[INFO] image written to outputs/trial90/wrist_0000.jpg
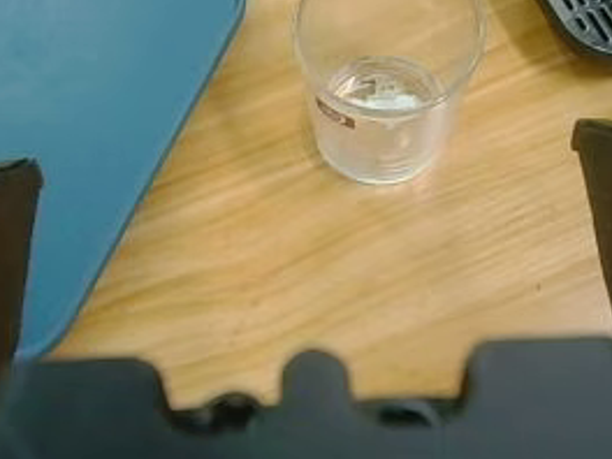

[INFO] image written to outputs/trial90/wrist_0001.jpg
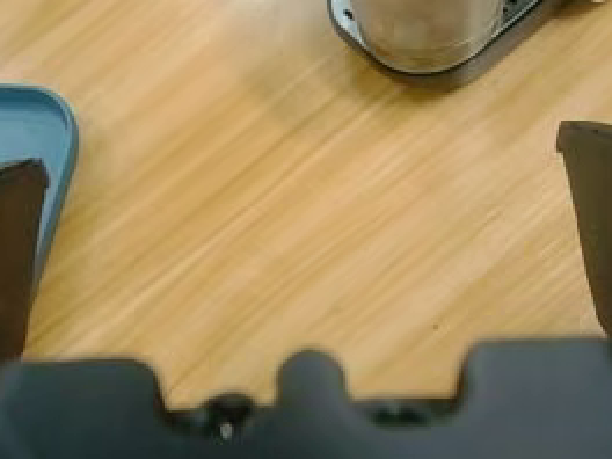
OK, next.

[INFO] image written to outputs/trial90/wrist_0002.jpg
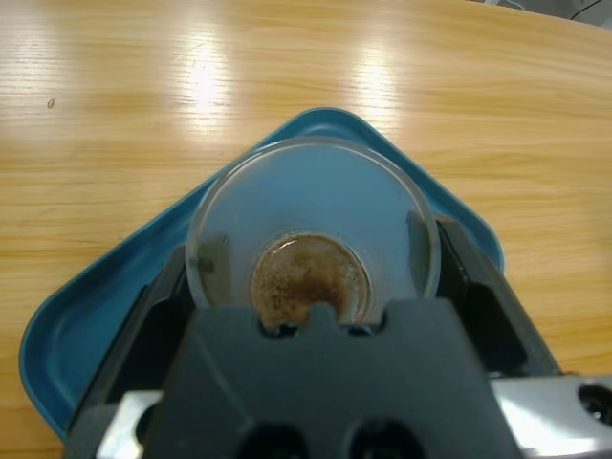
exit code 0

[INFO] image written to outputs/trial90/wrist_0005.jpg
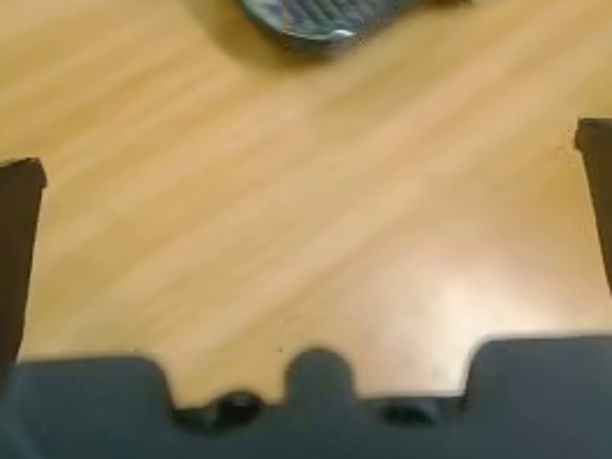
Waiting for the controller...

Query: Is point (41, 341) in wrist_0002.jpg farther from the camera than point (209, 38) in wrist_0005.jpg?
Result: No
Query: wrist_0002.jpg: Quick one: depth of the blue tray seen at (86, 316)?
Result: ~14.6 centimetres
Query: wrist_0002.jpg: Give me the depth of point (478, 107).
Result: ~23.7 centimetres
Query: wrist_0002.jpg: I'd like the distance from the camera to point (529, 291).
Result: ~18.7 centimetres
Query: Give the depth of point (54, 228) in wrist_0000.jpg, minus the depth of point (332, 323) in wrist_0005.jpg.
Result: 6.2 centimetres
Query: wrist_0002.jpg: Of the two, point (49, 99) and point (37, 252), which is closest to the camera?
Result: Point (37, 252)
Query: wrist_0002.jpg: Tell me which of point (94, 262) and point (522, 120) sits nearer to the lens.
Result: Point (94, 262)
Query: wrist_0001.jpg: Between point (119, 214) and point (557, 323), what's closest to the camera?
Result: Point (557, 323)
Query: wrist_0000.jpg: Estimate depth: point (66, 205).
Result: ~33.0 centimetres
